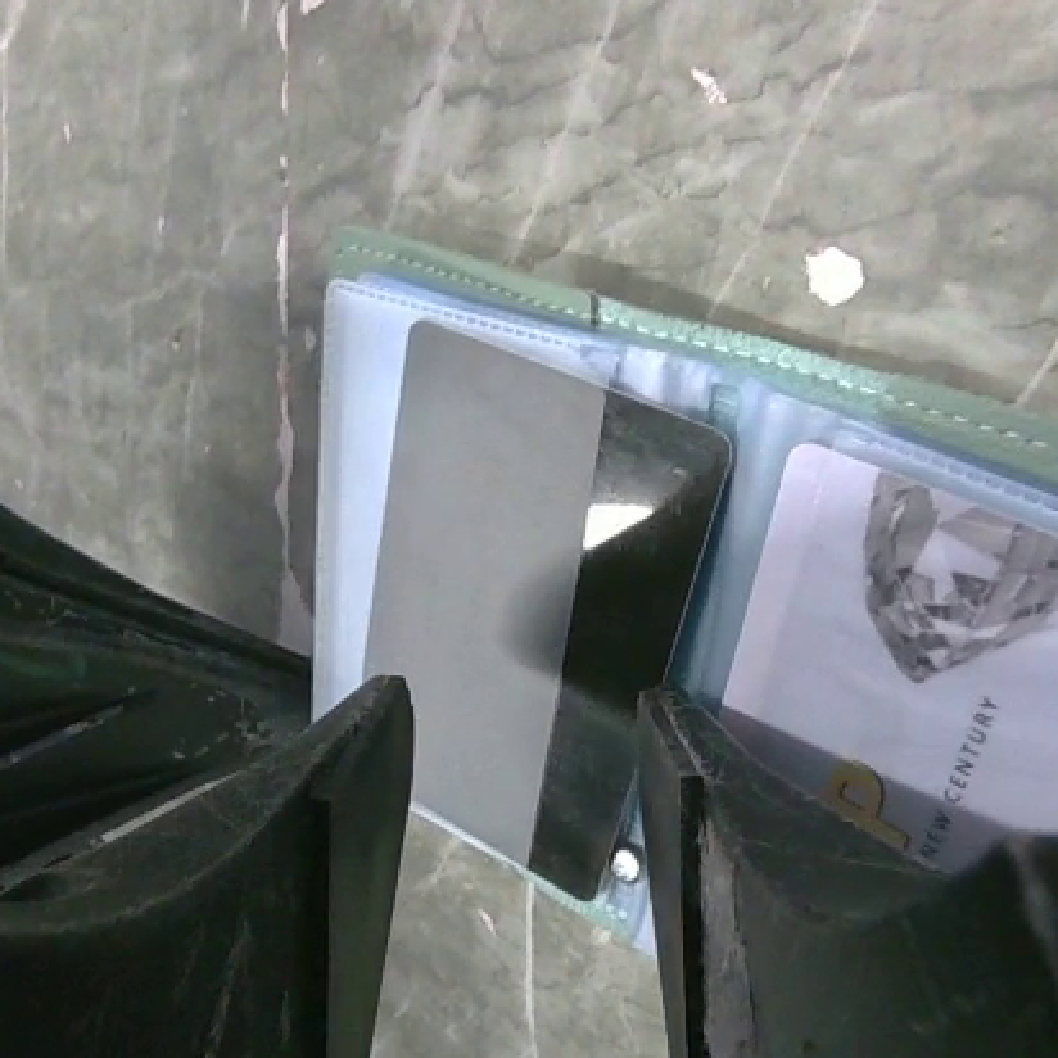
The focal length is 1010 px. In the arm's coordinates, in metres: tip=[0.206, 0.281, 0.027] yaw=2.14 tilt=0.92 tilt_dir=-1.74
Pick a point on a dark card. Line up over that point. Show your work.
Dark card: at (532, 586)
Where the gripper would land: (589, 672)
Gap right in the image ≈ -0.012 m
Gap up in the image ≈ 0.011 m
Image right, in the arm's axes = (cos(yaw), sin(yaw)) = (cos(2.14), sin(2.14)) = (-0.539, 0.842)
Image up, in the arm's axes = (-sin(yaw), cos(yaw)) = (-0.842, -0.539)
Move = gap right × image right + gap up × image up = -0.012 × (-0.539, 0.842) + 0.011 × (-0.842, -0.539) = (-0.003, -0.016) m
Target = tip + move = (0.206, 0.281) + (-0.003, -0.016) = (0.203, 0.265) m
Length of the move = √((-0.003)² + (-0.016)²) = 0.016 m
Lined up before moving (within 0.02 m)? 0.016 < 0.02, so yes
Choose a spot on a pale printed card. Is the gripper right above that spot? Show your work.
Pale printed card: at (1007, 663)
Where the gripper would land: (589, 672)
Gap right in the image ≈ 0.060 m
Gap up in the image ≈ 0.017 m
Image right, in the arm's axes = (cos(yaw), sin(yaw)) = (cos(2.14), sin(2.14)) = (-0.539, 0.842)
Image up, in the arm's axes = (-sin(yaw), cos(yaw)) = (-0.842, -0.539)
Move = gap right × image right + gap up × image up = 0.060 × (-0.539, 0.842) + 0.017 × (-0.842, -0.539) = (-0.047, 0.041) m
Target = tip + move = (0.206, 0.281) + (-0.047, 0.041) = (0.159, 0.322) m
Length of the move = √((-0.047)² + 0.041²) = 0.062 m
Lined up (within 0.02 m)? 0.062 ≥ 0.02, so no
